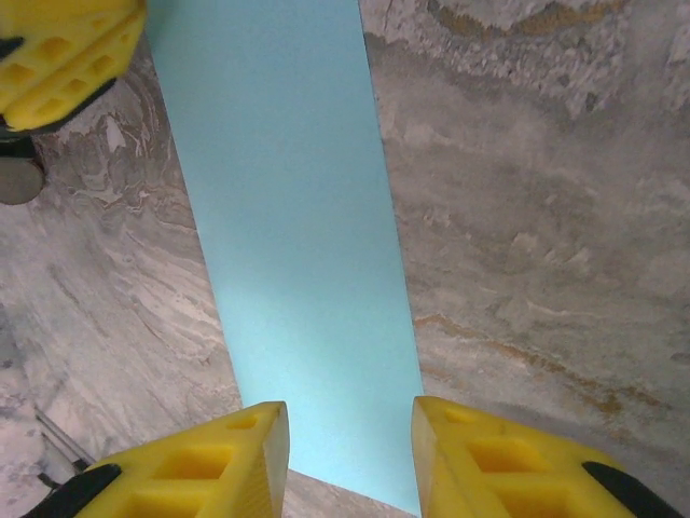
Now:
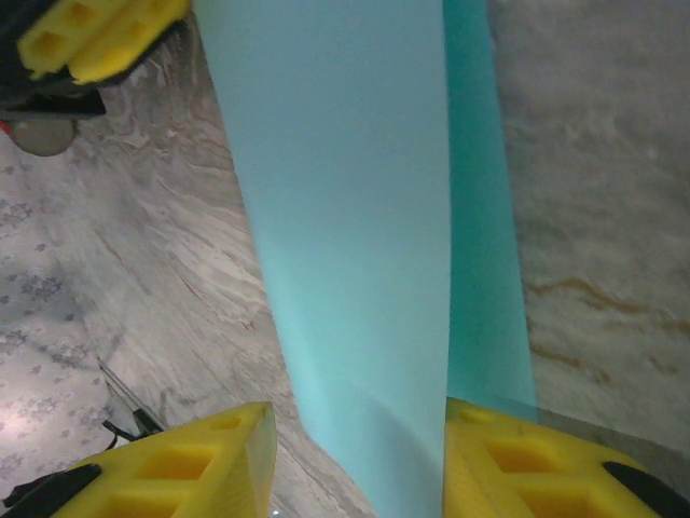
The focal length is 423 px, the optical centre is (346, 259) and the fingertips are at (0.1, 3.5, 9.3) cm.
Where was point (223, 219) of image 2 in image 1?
[186, 268]
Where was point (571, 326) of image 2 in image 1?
[437, 348]
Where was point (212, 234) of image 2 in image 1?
[175, 280]
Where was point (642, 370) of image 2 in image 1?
[478, 376]
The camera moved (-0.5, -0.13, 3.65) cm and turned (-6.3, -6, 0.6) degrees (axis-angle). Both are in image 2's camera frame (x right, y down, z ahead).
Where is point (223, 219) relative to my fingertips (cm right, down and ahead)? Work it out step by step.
Same point in image 1: (186, 268)
Lens distortion: small
Without the rotation = (186, 268) rotated by (6.3, 6, -0.6) degrees = (234, 223)
Parallax in x = 234 - 223 = 11 px
Pixels from centre = 234 - 346 = -112 px
Depth = (focal length * move right - pixels from centre * move ahead) / parallax = (423 * (-0.5) - (-112) * 3.65) / 11 = (-211.5 - (-408.8)) / 11 = 197.3 / 11 = 17.9 cm
Right of the camera = (x - centre x) * depth / focal length = (223 - 346) * 17.9 / 423 = -5.2 cm
Down from the camera = (y - centre y) * depth / focal length = (219 - 259) * 17.9 / 423 = -1.7 cm
Offset = (right, down, depth) - fingertips = (-5.2, -1.7, 17.9) - (0.1, 3.5, 9.3) = (-5.3, -5.2, 8.6) cm
Between the fingers? no
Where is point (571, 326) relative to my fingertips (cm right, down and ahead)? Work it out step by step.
Same point in image 1: (437, 348)
Lens distortion: small
Without the rotation = (437, 348) rotated by (6.3, 6, -0.6) degrees = (483, 301)
Parallax in x = 483 - 571 = -88 px
Pixels from centre = 483 - 346 = 137 px
Depth = (focal length * move right - pixels from centre * move ahead) / parallax = (423 * (-0.5) - 137 * 3.65) / (-88) = (-211.5 - 500.05) / (-88) = -711.55 / (-88) = 8.1 cm
Right of the camera = (x - centre x) * depth / focal length = (571 - 346) * 8.1 / 423 = 4.3 cm
Down from the camera = (y - centre y) * depth / focal length = (326 - 259) * 8.1 / 423 = 1.3 cm
Offset = (right, down, depth) - fingertips = (4.3, 1.3, 8.1) - (0.1, 3.5, 9.3) = (4.2, -2.2, -1.2) cm
Between the fingers? no
